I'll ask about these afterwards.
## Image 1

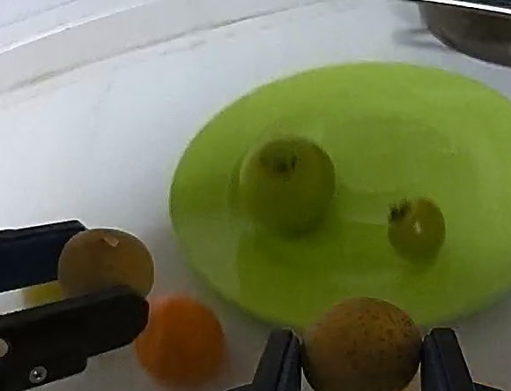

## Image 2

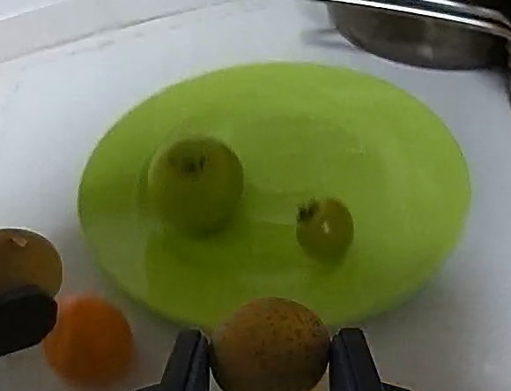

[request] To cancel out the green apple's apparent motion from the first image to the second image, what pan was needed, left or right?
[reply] left
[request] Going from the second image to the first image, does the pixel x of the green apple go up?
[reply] yes
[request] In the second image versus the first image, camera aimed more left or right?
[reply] right
